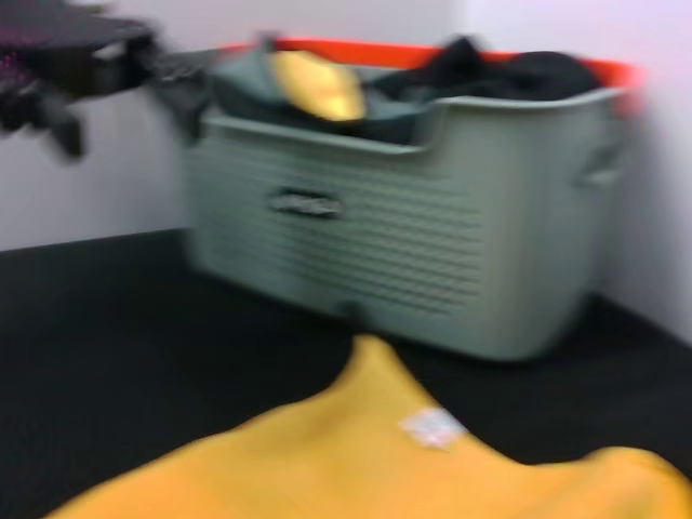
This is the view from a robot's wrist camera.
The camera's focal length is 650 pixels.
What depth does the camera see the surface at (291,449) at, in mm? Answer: 374 millimetres
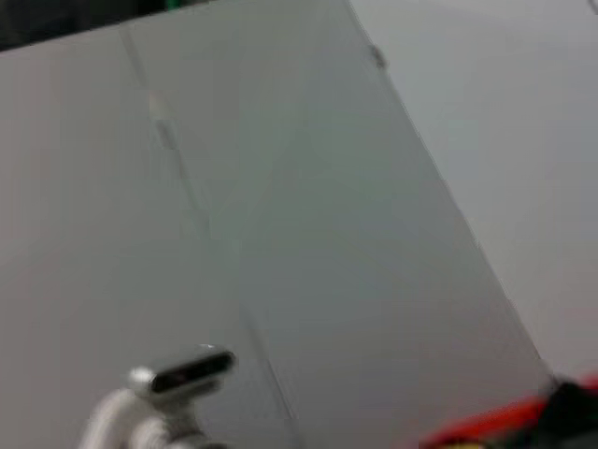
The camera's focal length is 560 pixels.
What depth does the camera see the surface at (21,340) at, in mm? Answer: 744 millimetres
